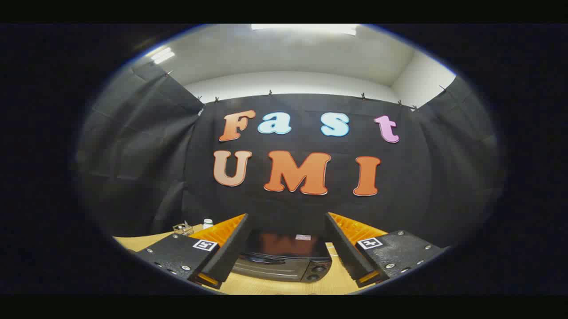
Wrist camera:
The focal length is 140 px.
- camera-to-point at x=351, y=257 distance: 6.3 cm
- estimated depth of the point at x=219, y=259: 5.7 cm
- Distance (the point at x=353, y=223, the point at x=219, y=259): 11.1 cm
